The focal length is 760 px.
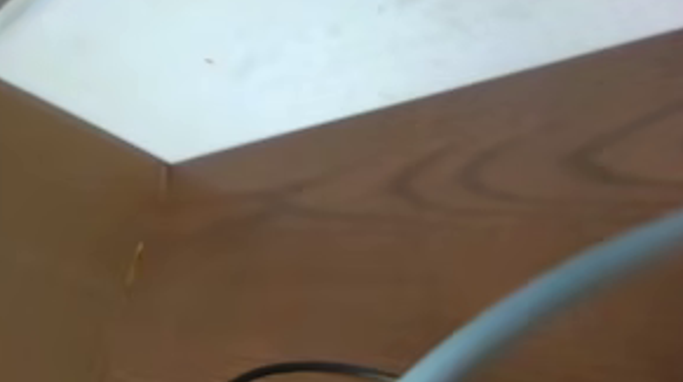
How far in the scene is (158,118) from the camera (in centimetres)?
102.2

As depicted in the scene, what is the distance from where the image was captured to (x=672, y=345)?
547mm

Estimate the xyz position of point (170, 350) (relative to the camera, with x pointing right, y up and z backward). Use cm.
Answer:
(-22.7, -21.0, -97.4)

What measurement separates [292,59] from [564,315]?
377 mm

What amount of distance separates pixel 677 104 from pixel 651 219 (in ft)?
0.304

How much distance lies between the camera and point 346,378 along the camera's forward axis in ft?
2.432

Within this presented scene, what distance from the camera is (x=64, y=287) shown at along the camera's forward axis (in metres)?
1.045

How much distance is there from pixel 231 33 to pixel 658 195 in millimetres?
425

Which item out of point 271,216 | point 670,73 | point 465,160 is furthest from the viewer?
point 271,216

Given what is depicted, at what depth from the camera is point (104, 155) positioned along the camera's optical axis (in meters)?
1.100

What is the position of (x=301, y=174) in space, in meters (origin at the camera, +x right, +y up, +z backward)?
(-0.052, 0.019, -0.923)

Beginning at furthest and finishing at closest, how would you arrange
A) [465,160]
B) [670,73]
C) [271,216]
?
[271,216] > [465,160] > [670,73]

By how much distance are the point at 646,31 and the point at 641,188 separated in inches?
5.19

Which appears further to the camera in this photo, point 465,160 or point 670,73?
point 465,160

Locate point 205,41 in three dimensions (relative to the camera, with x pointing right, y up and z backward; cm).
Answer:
(-14.8, 16.0, -80.6)

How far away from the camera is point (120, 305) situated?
3.632 ft

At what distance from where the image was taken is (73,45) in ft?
2.880

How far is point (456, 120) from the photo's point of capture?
774 millimetres

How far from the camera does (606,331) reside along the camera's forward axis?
0.582 m

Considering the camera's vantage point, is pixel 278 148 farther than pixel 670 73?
Yes

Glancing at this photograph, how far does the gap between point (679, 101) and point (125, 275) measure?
2.581 ft

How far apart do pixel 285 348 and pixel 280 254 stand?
0.393 ft
